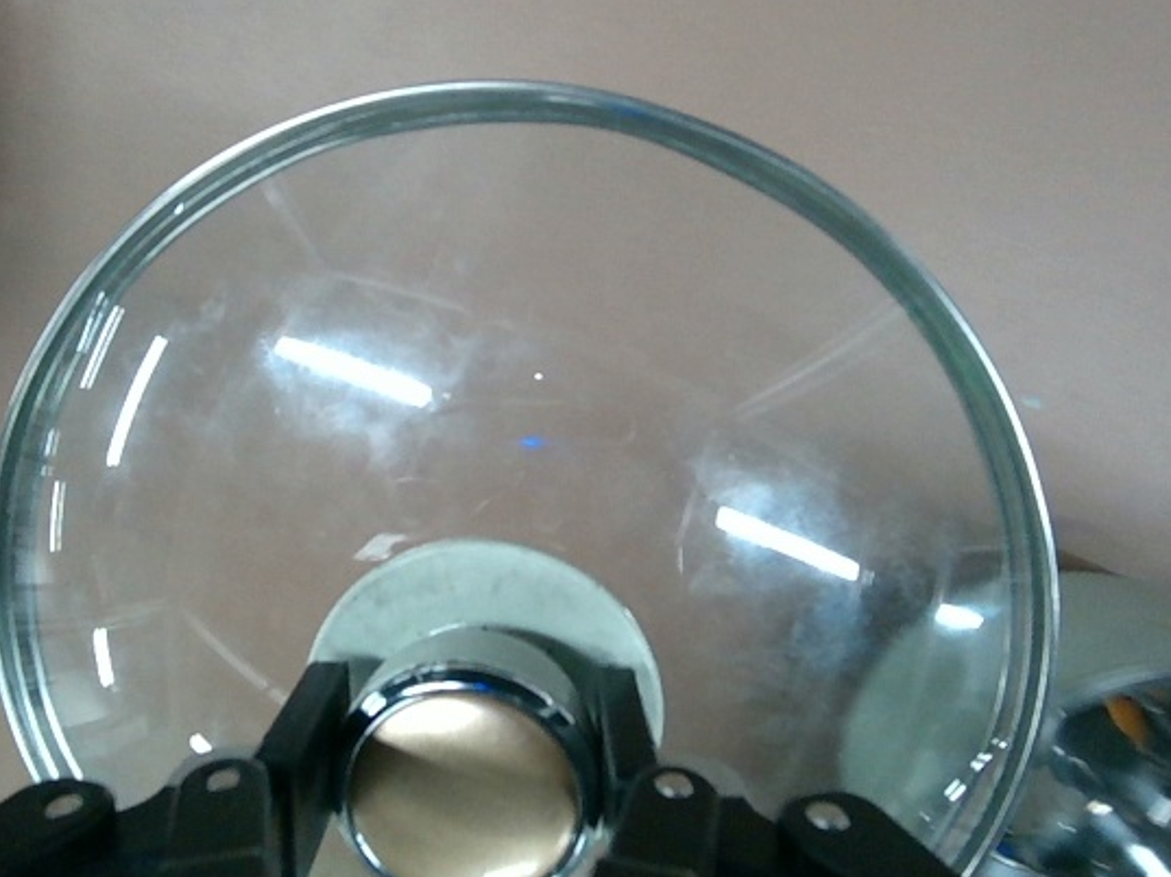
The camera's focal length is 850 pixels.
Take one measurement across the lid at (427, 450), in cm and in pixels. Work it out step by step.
Actual size ~ 22.5 cm
Edge pixels: (9, 418), (1039, 499)
Size in the image = sqrt((1039 - 9)**2 + (499 - 418)**2) = 1033 px
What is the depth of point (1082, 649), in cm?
42.0
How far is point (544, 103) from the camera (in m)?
0.17
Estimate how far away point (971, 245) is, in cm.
48.7
